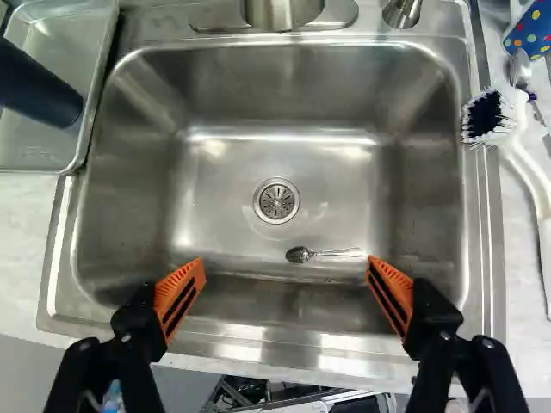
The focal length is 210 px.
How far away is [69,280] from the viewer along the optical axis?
29.3 centimetres

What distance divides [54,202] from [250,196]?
1.065 feet

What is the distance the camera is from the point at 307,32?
30.2 cm

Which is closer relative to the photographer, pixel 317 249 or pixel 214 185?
pixel 317 249

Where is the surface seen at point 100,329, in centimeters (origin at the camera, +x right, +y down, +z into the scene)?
(-25.3, 16.0, 27.9)

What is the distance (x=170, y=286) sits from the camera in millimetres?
136

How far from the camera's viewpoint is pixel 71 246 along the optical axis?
0.979 ft

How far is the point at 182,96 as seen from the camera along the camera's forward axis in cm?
42.1

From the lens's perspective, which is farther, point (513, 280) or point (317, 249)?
point (317, 249)

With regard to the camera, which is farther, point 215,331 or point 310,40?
point 310,40

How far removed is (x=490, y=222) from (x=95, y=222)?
0.562 meters

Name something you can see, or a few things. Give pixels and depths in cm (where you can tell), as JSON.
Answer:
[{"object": "dark cup", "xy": [35, 81]}, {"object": "tray", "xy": [48, 144], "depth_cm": 31.0}, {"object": "sink", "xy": [276, 158], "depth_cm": 49.3}]

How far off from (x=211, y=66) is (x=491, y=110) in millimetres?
408

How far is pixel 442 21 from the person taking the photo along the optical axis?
291 millimetres

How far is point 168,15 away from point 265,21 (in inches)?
6.89

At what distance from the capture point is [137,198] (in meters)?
0.394

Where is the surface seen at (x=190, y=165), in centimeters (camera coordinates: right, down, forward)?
(-22.6, -11.8, 50.3)

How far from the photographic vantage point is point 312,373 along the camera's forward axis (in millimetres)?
244
